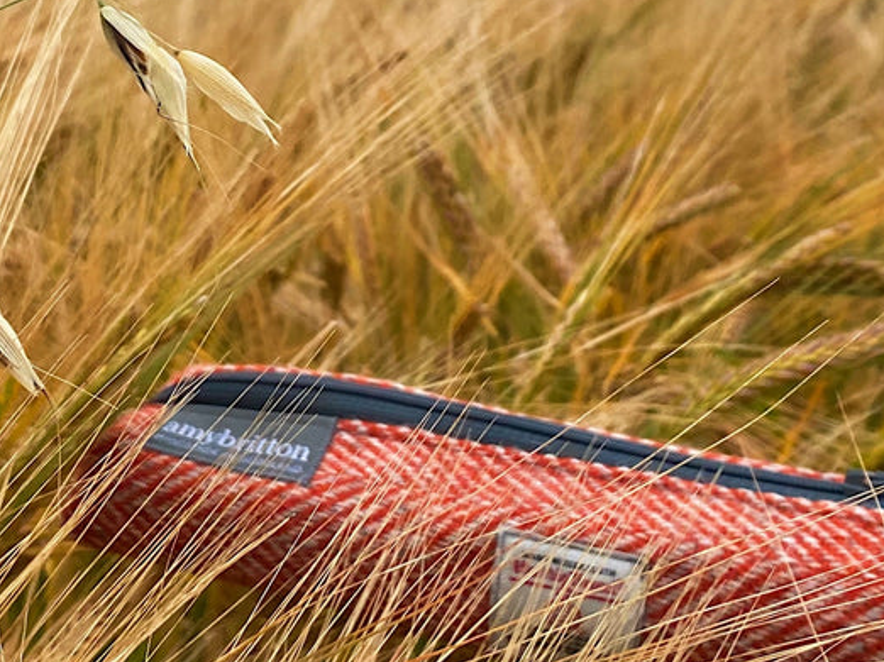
Prompt: Is the red tweed pencil case less than 20 cm away from where the picture was taken?
a: No
b: Yes
Response: a

Prompt: What's the camera depth reading for the surface at (830, 645)?
a: 7.8 cm
b: 27.4 cm
c: 14.6 cm
Response: b

Prompt: Estimate how far from the lens the navy zipper tape is.
a: 7.0 cm
b: 30.2 cm
c: 63.0 cm
d: 14.5 cm
Response: b

Prompt: Estimate depth: the small fabric tag at (248, 441).
a: 124.4 cm
b: 61.4 cm
c: 30.3 cm
Response: c

Prompt: Depth of the surface at (444, 430) from the viewer?
a: 31.3 cm
b: 60.6 cm
c: 16.2 cm
Response: a

